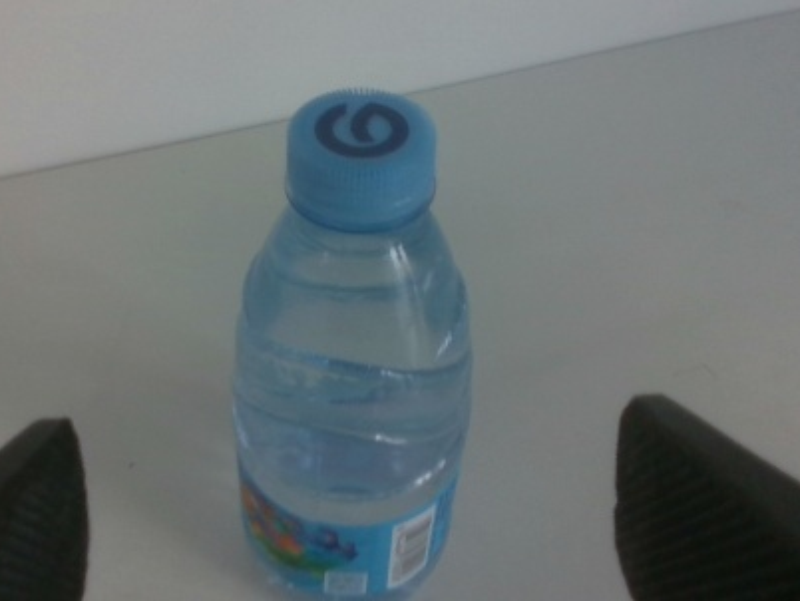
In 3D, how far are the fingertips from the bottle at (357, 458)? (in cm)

About 12.1cm.

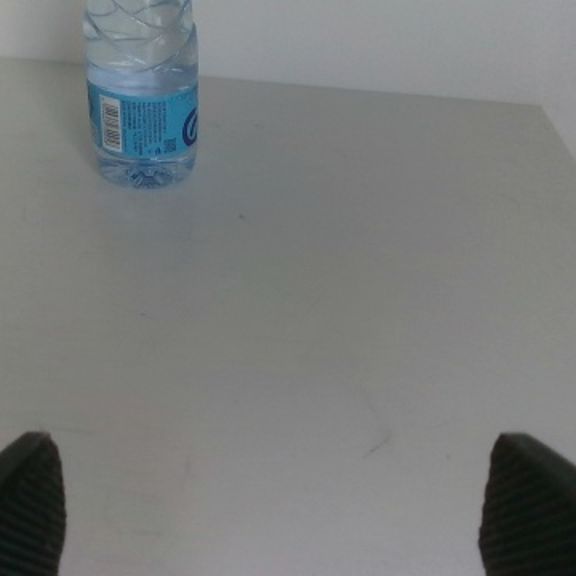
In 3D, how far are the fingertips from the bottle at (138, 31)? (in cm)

About 34.1cm.

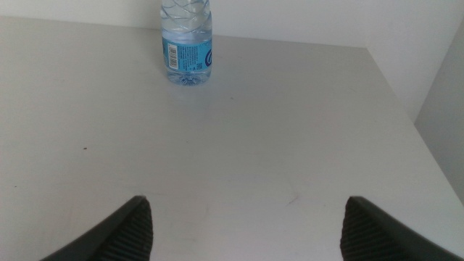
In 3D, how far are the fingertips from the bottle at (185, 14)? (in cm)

About 34.2cm.

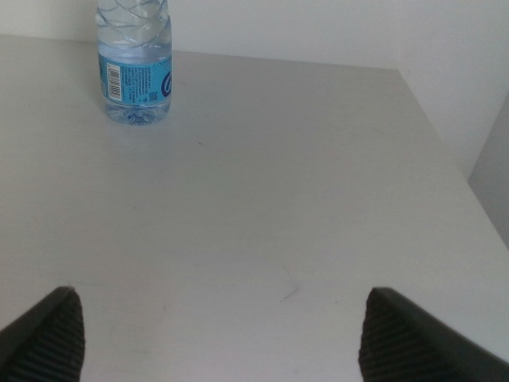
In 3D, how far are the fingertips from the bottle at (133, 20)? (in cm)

About 34.0cm.

